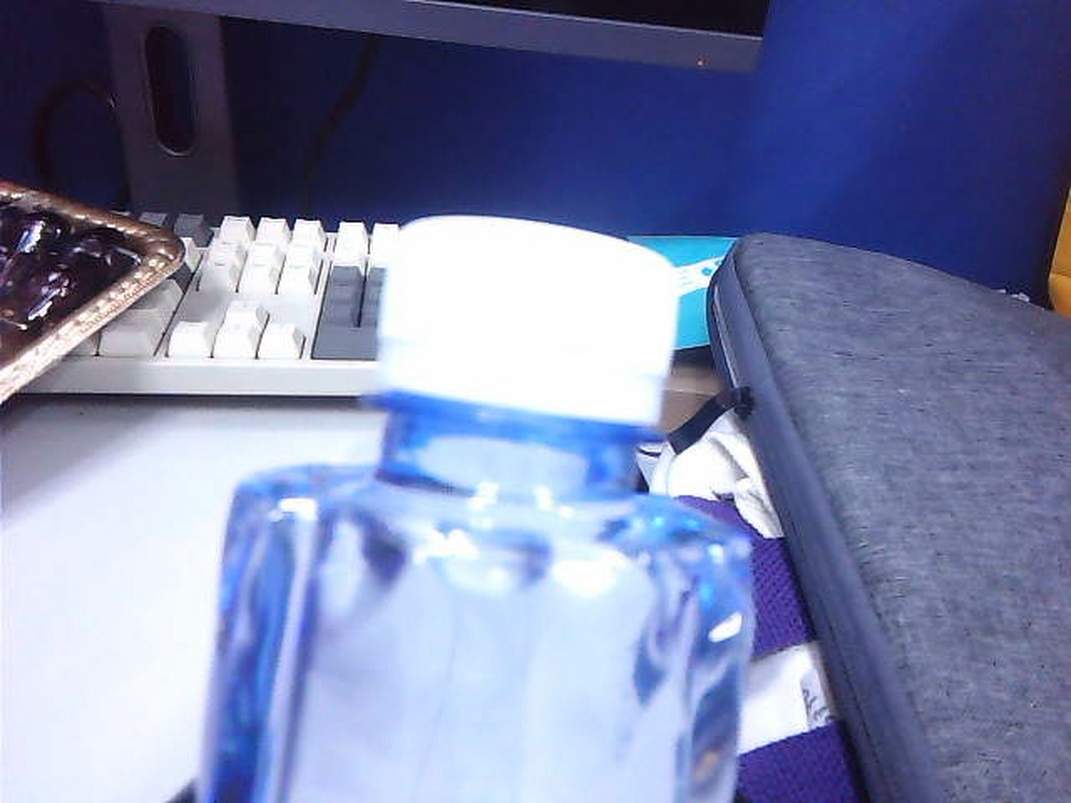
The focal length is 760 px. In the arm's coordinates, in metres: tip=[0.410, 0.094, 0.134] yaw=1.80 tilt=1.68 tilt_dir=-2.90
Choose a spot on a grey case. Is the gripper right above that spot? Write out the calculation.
Grey case: at (922, 487)
Going straight down, the gripper lands at: (474, 695)
Offset right in the picture ≈ 0.115 m
Offset up in the picture ≈ 0.114 m
Picture right, in the arm's axes = (cos(yaw), sin(yaw)) = (cos(1.80), sin(1.80)) = (-0.227, 0.974)
Picture up, in the arm's axes = (-sin(yaw), cos(yaw)) = (-0.974, -0.227)
Move = offset right × picture right + offset up × picture up = 0.115 × (-0.227, 0.974) + 0.114 × (-0.974, -0.227) = (-0.137, 0.086) m
Goal = tip + move = (0.410, 0.094) + (-0.137, 0.086) = (0.273, 0.180) m
Distance to move = √((-0.137)² + 0.086²) = 0.162 m
Lined up (within 0.02 m)? 0.162 ≥ 0.02, so no
